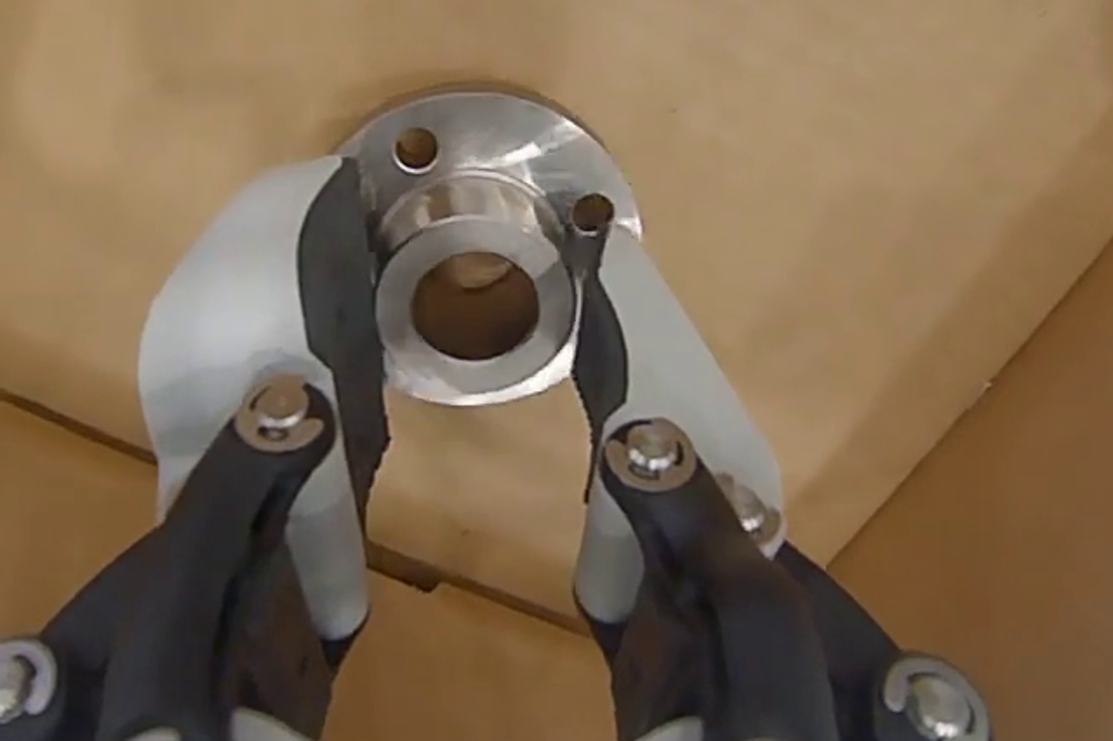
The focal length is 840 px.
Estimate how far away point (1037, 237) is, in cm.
14.1
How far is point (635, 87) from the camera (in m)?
0.132
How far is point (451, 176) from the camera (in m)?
0.127
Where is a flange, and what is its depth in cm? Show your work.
Pixel: (472, 183)
Edge pixels: (469, 91), (533, 394)
Apparent size = √((533 - 469)² + (394 - 91)²) = 310 px
Real size ≈ 4.9 cm
Distance = focal length × real size / apparent size = 840 × 4.9 / 310 = 13.3 cm
